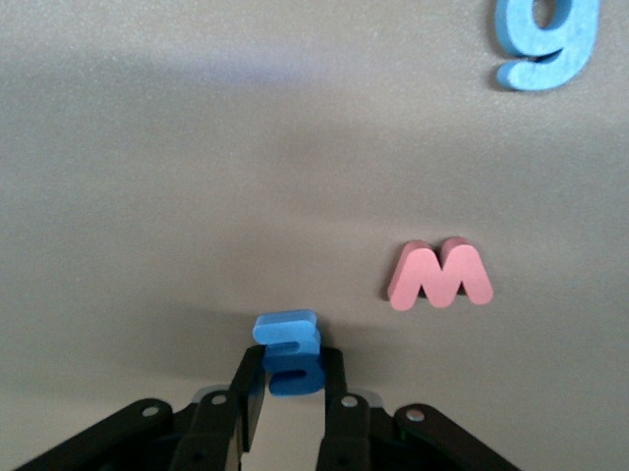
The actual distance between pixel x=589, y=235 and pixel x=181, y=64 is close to fifteen centimetres.
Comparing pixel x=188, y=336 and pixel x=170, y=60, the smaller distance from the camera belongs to pixel x=170, y=60.
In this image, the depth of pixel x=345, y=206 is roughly thirteen centimetres.
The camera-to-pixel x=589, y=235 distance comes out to thirteen centimetres.
